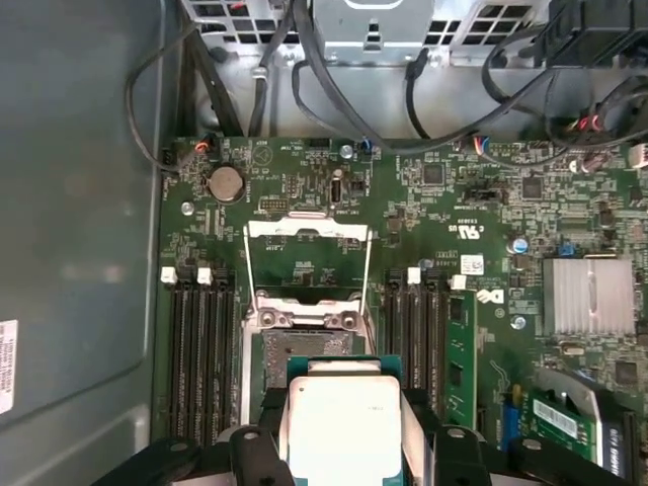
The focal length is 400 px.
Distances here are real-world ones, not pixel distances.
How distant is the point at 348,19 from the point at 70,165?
0.418 feet

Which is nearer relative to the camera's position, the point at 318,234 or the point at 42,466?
the point at 42,466

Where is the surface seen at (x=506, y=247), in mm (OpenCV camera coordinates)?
(108, 0, 233)

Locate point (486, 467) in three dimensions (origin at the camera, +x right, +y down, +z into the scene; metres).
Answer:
(0.041, 0.055, 0.099)

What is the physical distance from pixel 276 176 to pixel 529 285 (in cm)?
16.0

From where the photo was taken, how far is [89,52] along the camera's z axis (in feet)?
0.567

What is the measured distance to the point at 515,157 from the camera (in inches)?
9.35

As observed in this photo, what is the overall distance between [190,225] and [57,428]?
12.2cm

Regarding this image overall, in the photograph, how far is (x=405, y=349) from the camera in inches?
8.93

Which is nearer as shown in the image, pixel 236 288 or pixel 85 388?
pixel 85 388

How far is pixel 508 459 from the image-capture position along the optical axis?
0.337 ft

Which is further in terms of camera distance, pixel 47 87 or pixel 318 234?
pixel 318 234

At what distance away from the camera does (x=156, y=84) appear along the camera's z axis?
234mm

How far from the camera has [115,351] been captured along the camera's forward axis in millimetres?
198

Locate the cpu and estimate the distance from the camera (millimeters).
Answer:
(344,419), 151 millimeters

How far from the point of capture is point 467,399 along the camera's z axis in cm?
20.0

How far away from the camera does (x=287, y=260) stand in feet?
0.776

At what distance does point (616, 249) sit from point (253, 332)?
0.216 m
